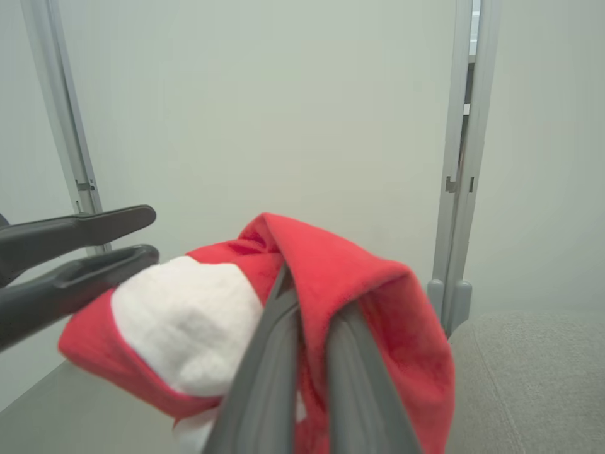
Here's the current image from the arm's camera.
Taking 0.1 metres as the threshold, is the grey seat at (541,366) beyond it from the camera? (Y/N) Y
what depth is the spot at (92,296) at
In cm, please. 11.2 centimetres
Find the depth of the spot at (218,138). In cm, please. 78.2 centimetres
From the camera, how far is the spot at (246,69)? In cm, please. 71.8 centimetres
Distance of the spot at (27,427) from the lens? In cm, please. 69.0 centimetres
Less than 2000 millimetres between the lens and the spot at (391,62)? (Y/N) Y
